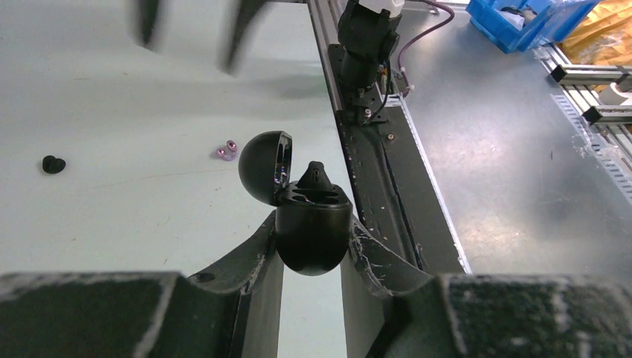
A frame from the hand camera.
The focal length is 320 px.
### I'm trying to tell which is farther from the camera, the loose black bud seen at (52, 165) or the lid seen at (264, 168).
The loose black bud

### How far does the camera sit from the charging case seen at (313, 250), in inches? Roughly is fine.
About 4 inches

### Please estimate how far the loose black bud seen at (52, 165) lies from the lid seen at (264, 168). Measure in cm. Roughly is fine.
About 44 centimeters

